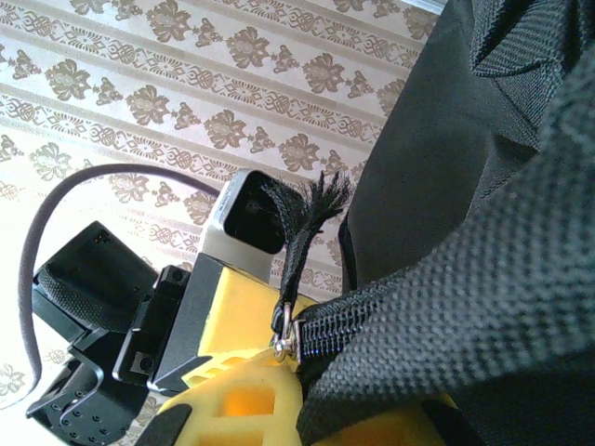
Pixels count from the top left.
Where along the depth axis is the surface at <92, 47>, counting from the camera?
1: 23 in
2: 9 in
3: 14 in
1
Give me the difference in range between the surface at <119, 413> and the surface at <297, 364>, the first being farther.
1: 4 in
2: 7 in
2
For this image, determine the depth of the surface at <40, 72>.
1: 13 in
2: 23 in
2
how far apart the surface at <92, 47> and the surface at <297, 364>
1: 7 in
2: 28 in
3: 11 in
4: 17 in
2
